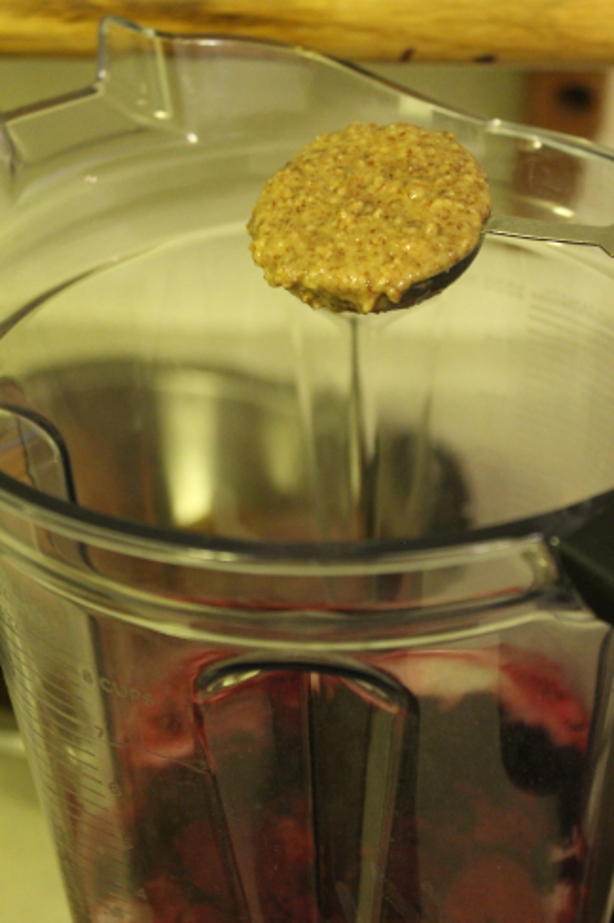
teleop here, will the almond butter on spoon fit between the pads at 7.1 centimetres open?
yep
